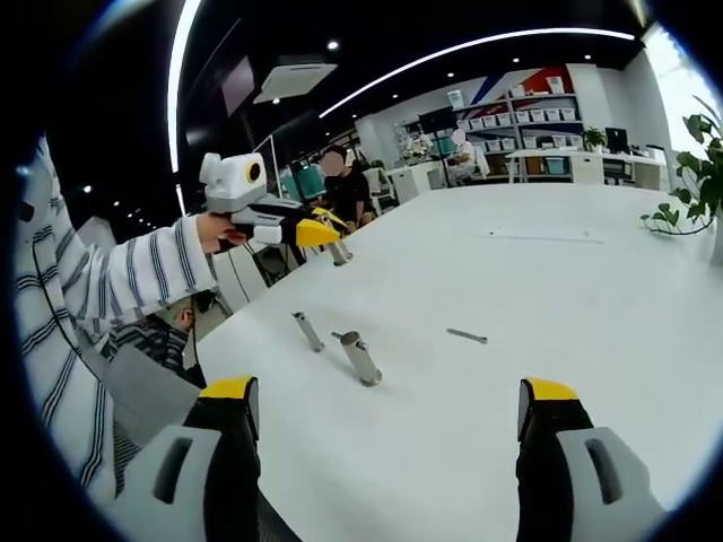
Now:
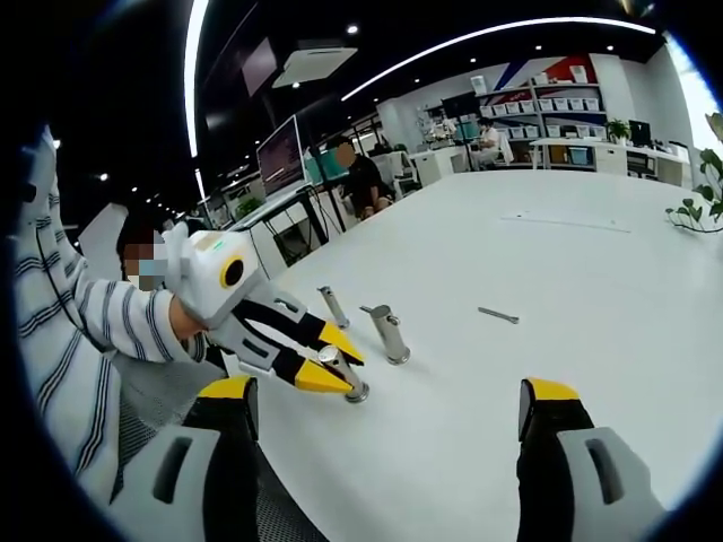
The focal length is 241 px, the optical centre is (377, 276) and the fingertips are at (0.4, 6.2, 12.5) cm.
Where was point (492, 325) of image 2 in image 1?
[461, 345]
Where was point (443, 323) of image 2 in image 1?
[413, 345]
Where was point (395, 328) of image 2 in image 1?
[365, 352]
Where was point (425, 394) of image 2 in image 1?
[397, 414]
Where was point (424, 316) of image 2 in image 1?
[395, 339]
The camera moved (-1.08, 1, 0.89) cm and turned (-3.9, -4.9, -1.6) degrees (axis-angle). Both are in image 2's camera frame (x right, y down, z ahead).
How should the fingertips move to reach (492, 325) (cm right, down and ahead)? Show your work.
Same point in image 1: (461, 345)
Lens distortion: too large to triangulate
Depth ≈ 23.6 cm
Right of the camera ≈ 12.5 cm
Down from the camera ≈ 5.3 cm
Offset = (right, down, depth) - fingertips = (12.5, 5.3, 23.6) - (0.4, 6.2, 12.5) = (12.1, -0.9, 11.1) cm
If I closed now, would that point be between the fingertips? no
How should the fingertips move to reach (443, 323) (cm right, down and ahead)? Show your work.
Same point in image 1: (413, 345)
Lens distortion: too large to triangulate
Depth ≈ 26.5 cm
Right of the camera ≈ 7.6 cm
Down from the camera ≈ 5.4 cm
Offset = (right, down, depth) - fingertips = (7.6, 5.4, 26.5) - (0.4, 6.2, 12.5) = (7.2, -0.8, 14.0) cm
If I closed now, would that point be between the fingertips? no
